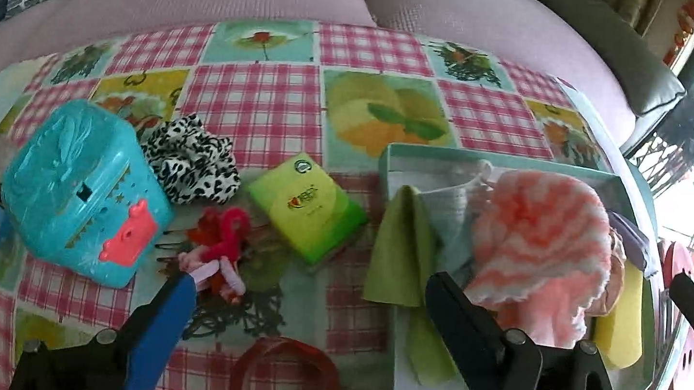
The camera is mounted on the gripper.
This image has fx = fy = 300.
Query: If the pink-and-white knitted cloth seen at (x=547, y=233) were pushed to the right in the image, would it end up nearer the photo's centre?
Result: no
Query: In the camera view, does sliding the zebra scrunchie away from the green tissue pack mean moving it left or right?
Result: left
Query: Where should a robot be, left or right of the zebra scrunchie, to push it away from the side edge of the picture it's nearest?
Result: left
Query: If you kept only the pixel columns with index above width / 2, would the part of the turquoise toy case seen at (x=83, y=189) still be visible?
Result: no
